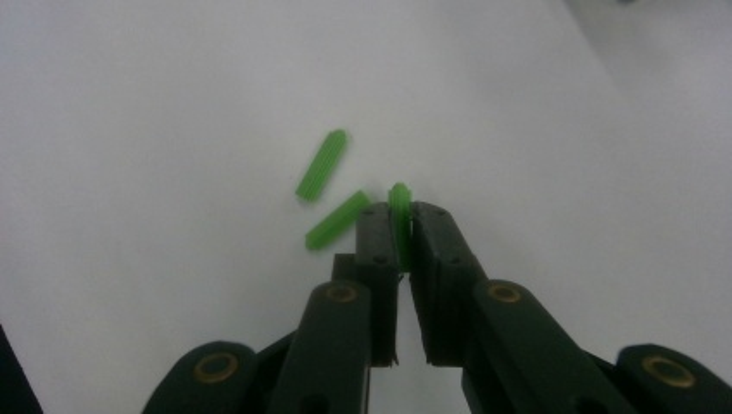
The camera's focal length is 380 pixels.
Operator: How far is point (406, 254) from me, looking through this camera? Give it in centimeters. No need to be exact. Just the number.
Robot: 9
Operator: Could you estimate how far point (591, 211) is from the camera? Give it in centimeters. No need to be exact. Just the number.
Robot: 12
Operator: How far into the scene is point (80, 64), counting from the camera? Give it in centimeters. No need to be exact. Just the number.
Robot: 13
Operator: Roughly how far is point (403, 340) from point (596, 150) in the actual scene? Give it in centimeters. No need to be exact. Just the number.
Robot: 9
Operator: Using depth, how far is point (660, 85) from point (344, 206)? Give it in centimeters. No need to be exact. Just the number.
Robot: 11
